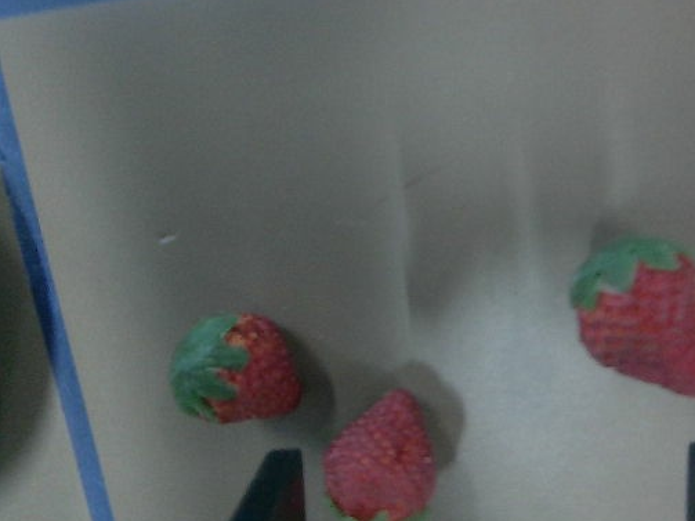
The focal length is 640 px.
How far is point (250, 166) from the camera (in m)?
0.179
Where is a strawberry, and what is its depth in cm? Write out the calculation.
Position in the image: (644, 304)
Opposite edges: (645, 238), (645, 380)
Span in pixels = 380 - 238 = 142 px
Real span ~ 3.2 cm
Distance from the camera = focal length * real span / span in pixels = 640 * 3.2 / 142 = 14.4 cm
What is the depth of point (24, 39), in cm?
18.5
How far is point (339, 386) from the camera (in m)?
0.191
